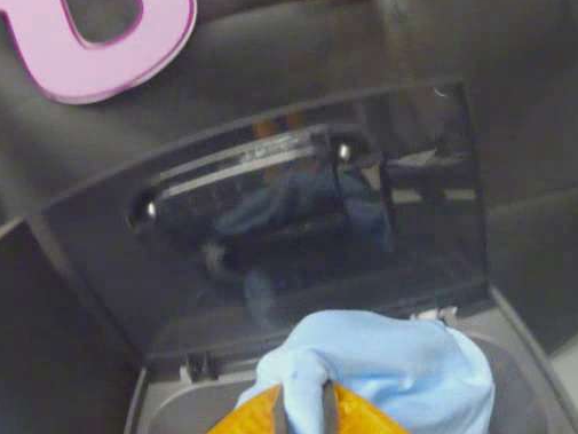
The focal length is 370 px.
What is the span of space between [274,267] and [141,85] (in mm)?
323

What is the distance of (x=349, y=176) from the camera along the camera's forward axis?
27.4 centimetres

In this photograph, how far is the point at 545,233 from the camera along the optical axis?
55.6 cm

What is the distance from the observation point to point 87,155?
0.47 metres

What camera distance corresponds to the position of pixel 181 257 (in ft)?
0.98

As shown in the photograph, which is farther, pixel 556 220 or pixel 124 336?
pixel 556 220

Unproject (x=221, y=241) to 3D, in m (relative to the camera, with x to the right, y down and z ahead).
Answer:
(-0.054, 0.021, 0.292)

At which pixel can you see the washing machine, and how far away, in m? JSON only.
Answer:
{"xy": [163, 413], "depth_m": 0.298}

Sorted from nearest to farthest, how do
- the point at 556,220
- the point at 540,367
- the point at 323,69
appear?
the point at 540,367 < the point at 323,69 < the point at 556,220

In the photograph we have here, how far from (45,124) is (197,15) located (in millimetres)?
276

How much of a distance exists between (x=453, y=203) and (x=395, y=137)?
0.267 ft

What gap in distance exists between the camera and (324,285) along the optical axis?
0.32 metres

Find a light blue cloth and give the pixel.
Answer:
(393, 373)

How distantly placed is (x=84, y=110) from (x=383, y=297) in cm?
46.1

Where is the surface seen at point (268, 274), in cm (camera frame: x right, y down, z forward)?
(-1.8, 5.4, 30.9)

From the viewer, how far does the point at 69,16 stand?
0.37 metres

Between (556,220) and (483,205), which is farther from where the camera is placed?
(556,220)

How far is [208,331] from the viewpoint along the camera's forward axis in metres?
0.33

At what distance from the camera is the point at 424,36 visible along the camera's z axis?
0.40 meters
